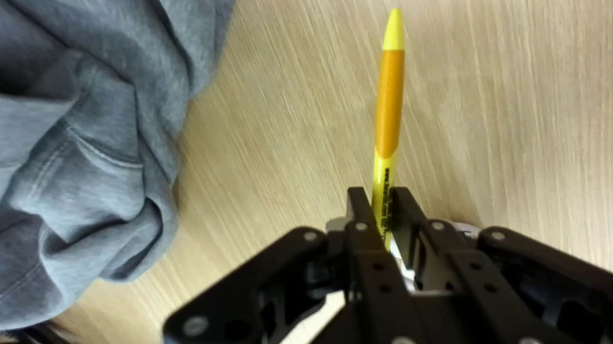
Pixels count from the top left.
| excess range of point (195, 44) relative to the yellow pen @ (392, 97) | 6 cm |
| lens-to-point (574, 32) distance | 23 cm |
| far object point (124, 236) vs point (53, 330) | Point (53, 330) |
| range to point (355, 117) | 26 cm |
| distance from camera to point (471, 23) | 23 cm |
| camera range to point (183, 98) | 22 cm |
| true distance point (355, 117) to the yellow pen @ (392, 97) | 12 cm |
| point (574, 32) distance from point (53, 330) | 49 cm |
